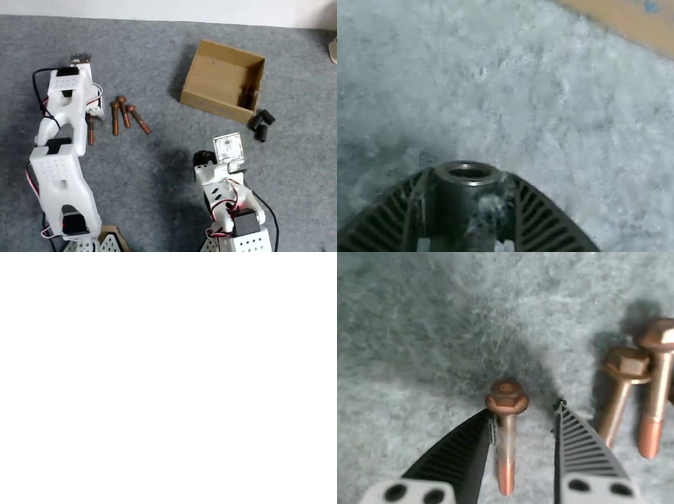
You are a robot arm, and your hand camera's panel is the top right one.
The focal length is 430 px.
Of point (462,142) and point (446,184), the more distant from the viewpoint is point (462,142).
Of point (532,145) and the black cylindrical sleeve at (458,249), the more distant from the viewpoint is point (532,145).
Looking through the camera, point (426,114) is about 19.7 centimetres away.
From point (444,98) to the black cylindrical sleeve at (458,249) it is 10.0 centimetres.
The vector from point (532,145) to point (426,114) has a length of 5.1 centimetres.
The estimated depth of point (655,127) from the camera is 19.8 centimetres.
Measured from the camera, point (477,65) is 21.0 centimetres away.
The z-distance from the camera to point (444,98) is 20.1 centimetres.
